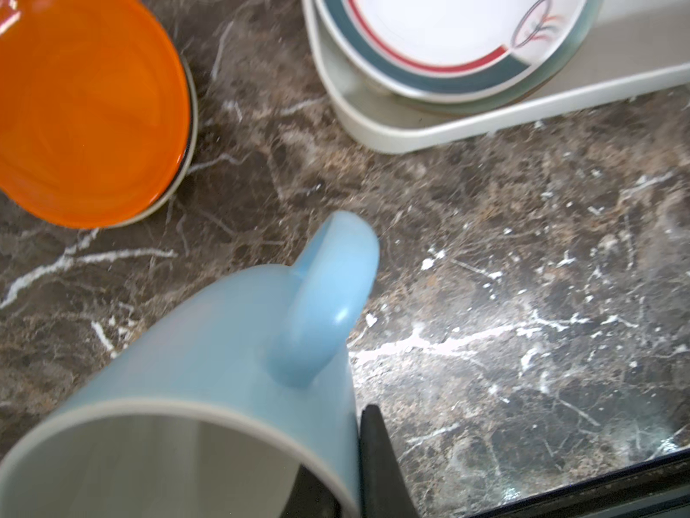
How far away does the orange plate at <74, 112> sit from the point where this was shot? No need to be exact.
approx. 209 mm
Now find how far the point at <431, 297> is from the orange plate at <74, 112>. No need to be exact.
approx. 296 mm
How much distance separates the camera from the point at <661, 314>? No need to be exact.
approx. 239 mm
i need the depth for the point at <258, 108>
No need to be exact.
approx. 221 mm
